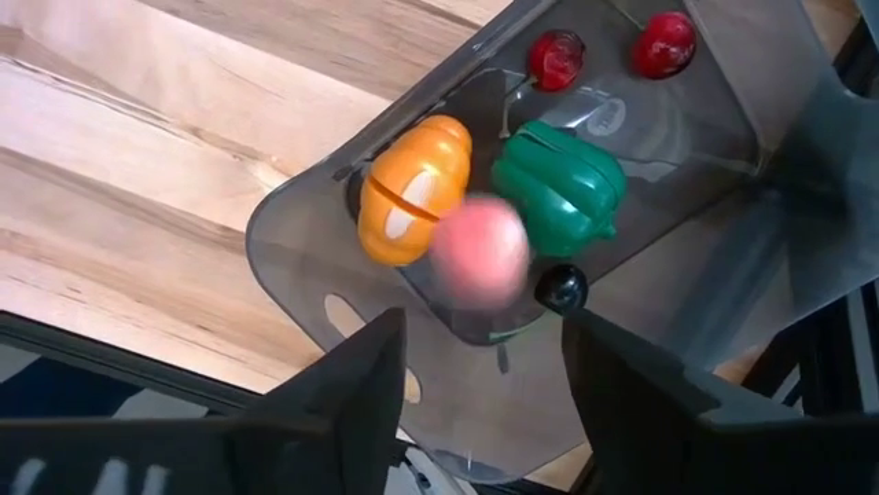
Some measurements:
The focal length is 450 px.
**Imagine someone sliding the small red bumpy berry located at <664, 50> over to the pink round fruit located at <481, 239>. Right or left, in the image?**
Left

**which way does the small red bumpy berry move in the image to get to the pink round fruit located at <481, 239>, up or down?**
Down

